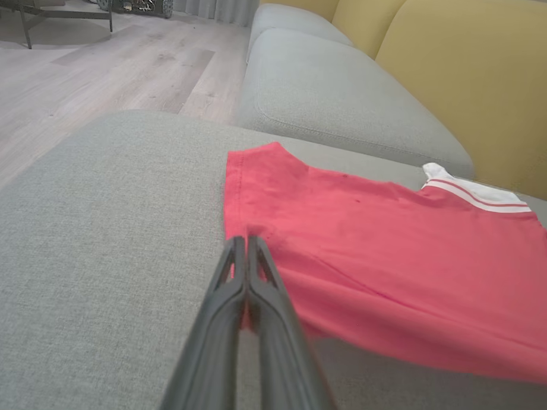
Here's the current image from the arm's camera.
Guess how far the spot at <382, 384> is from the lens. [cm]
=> Estimated at 21 cm.
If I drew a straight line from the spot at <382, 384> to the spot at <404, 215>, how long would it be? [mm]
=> About 198 mm apart.
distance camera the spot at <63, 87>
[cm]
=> About 120 cm.
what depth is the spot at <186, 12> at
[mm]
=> About 3196 mm from the camera.
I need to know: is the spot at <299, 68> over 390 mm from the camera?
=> Yes
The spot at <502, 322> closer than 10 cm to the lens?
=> No
